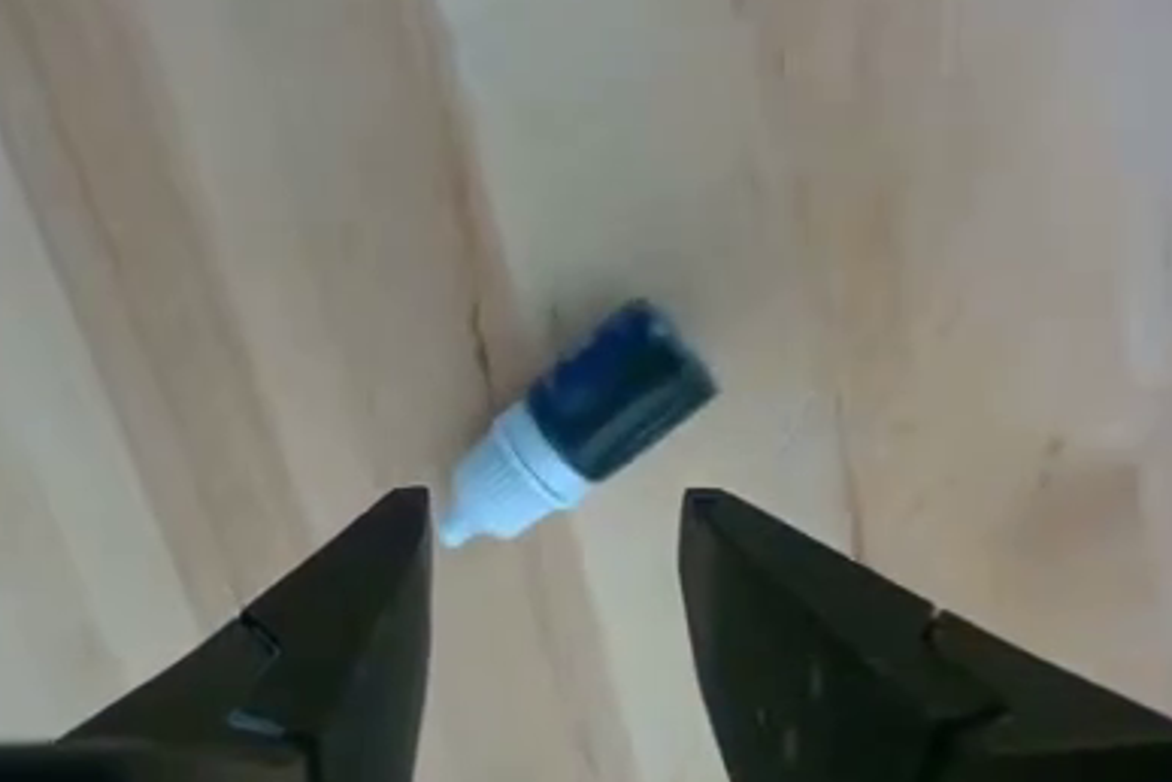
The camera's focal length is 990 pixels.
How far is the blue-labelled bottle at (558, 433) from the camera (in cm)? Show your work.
True span ≈ 1.7 cm
Opposite edges: (526, 394), (597, 480)
Span in pixels = sqrt((597 - 526)^2 + (480 - 394)^2) = 112 px
Distance from the camera = focal length * true span / span in pixels = 990 * 1.7 / 112 = 15.0 cm
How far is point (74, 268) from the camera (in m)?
0.158
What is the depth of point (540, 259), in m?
0.153
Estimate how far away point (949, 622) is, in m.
0.076
